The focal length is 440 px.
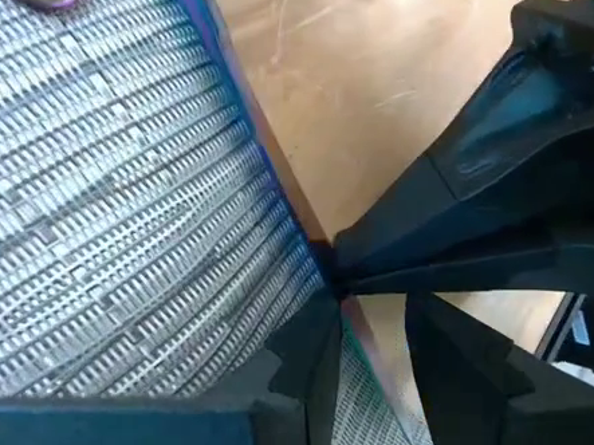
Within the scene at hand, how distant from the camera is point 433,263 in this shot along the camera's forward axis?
10.6 centimetres

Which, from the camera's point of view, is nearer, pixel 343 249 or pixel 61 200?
pixel 61 200

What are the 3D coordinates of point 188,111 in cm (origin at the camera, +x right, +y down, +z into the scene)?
(-2.3, -2.4, 9.7)

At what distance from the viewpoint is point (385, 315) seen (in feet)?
0.439

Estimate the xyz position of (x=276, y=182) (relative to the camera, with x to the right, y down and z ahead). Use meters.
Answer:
(-0.005, -0.010, 0.112)

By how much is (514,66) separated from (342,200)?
5.7 cm

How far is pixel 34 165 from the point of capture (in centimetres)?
7.7

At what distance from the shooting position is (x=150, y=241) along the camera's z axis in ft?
0.290

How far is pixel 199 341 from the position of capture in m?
0.092

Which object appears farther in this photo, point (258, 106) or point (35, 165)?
point (258, 106)

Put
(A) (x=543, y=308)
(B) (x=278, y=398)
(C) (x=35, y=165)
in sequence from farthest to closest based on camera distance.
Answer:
(A) (x=543, y=308), (C) (x=35, y=165), (B) (x=278, y=398)

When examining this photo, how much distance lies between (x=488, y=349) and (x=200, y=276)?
5.9 cm

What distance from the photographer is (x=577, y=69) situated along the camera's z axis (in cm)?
8.4

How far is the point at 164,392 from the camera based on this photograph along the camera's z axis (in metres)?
0.085

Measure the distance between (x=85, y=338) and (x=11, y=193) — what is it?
0.027 m

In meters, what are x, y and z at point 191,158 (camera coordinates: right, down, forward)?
(-0.023, -0.014, 0.096)

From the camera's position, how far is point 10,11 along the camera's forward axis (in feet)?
0.252

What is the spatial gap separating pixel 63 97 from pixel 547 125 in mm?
94

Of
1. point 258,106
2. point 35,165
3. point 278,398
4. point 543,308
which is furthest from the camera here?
point 543,308

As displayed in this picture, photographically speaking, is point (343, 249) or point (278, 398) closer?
point (278, 398)

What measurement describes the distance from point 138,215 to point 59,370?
0.099ft

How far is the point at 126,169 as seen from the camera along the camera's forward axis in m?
0.087

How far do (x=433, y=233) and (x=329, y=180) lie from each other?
36 mm
